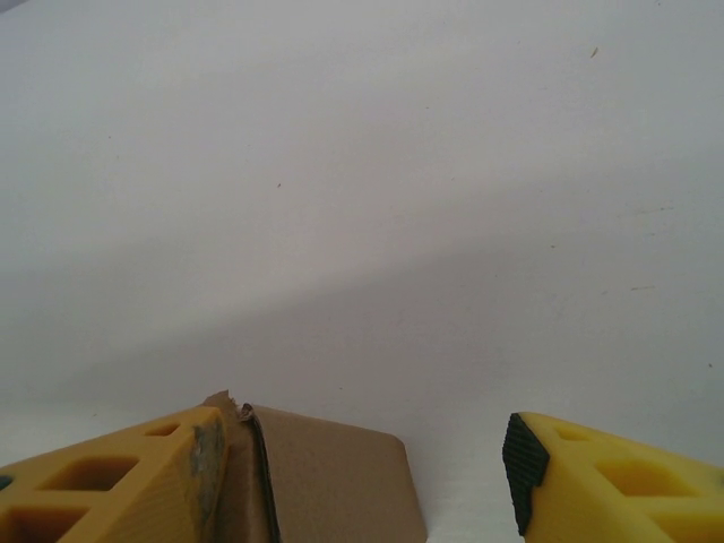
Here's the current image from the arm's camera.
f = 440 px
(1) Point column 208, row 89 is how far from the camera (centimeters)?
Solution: About 30.3 cm.
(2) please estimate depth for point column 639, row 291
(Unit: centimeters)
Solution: Looks like 16.9 cm.
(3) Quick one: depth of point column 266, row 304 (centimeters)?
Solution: Somewhere near 22.6 cm.
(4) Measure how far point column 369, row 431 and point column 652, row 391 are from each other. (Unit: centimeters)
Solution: Approximately 10.3 cm.
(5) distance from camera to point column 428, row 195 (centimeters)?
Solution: 21.5 cm or so.
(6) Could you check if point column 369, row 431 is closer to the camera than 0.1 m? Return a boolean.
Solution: false
